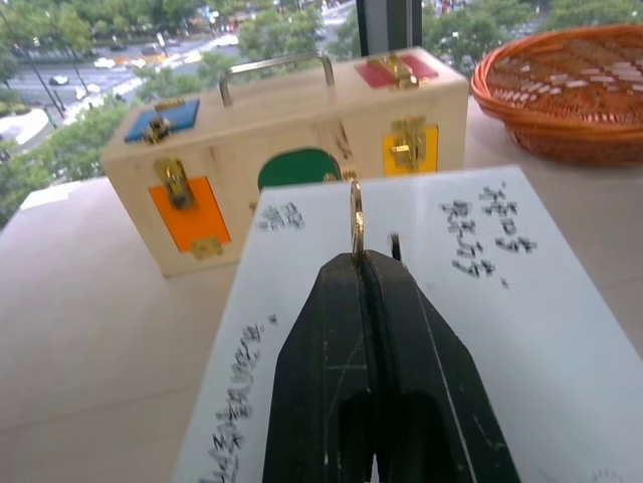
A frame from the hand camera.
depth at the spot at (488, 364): 10.0 centimetres.
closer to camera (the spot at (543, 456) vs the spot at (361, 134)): The spot at (543, 456).
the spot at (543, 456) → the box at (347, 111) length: 25.7 centimetres.
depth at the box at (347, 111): 29.4 centimetres.
